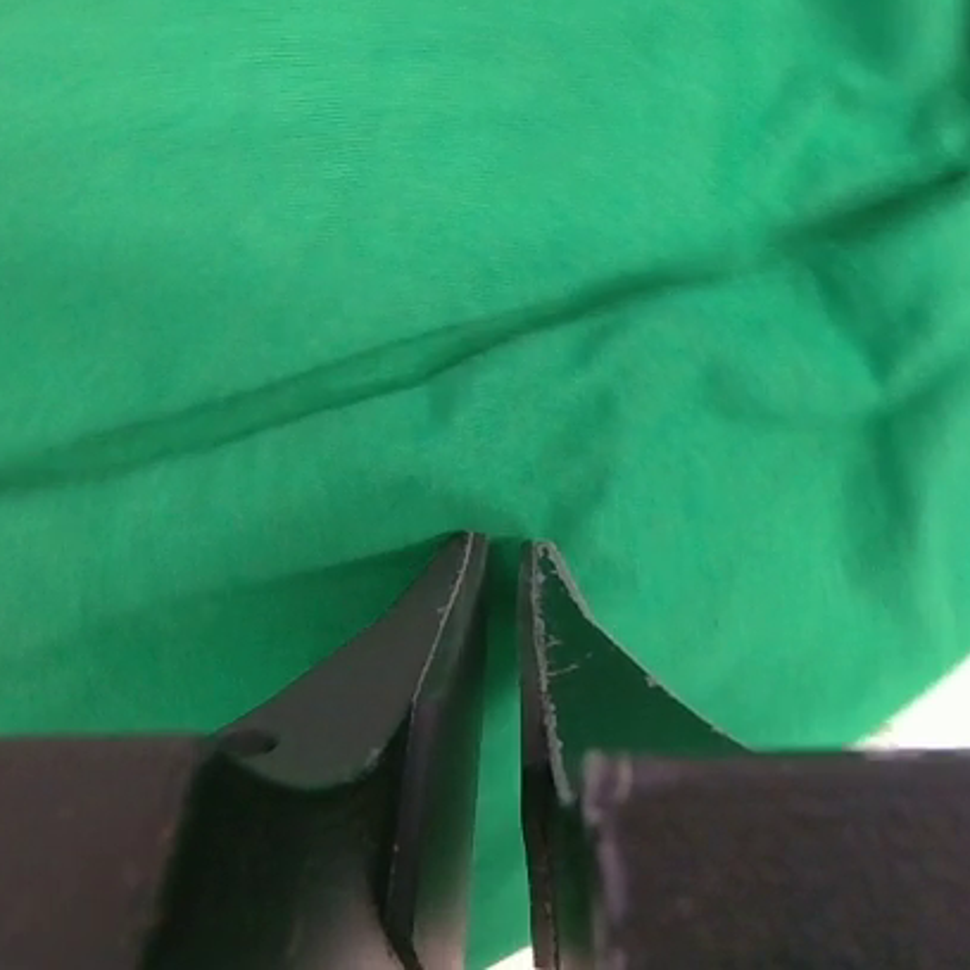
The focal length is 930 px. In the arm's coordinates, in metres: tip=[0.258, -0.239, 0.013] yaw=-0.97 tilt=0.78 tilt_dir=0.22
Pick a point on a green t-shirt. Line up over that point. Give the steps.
Green t-shirt: at (752, 215)
Where the gripper would land: (501, 560)
Offset right in the image ≈ 0.046 m
Offset up in the image ≈ 0.056 m
Image right, in the arm's axes = (cos(yaw), sin(yaw)) = (cos(-0.97), sin(-0.97)) = (0.565, -0.825)
Image up, in the arm's axes = (-sin(yaw), cos(yaw)) = (0.825, 0.565)
Move = offset right × image right + offset up × image up = 0.046 × (0.565, -0.825) + 0.056 × (0.825, 0.565) = (0.072, -0.006) m
Target = tip + move = (0.258, -0.239) + (0.072, -0.006) = (0.330, -0.245) m
Distance to move = √(0.072² + (-0.006)²) = 0.072 m
Lined up before the move (within 0.02 m)? 0.072 ≥ 0.02, so no
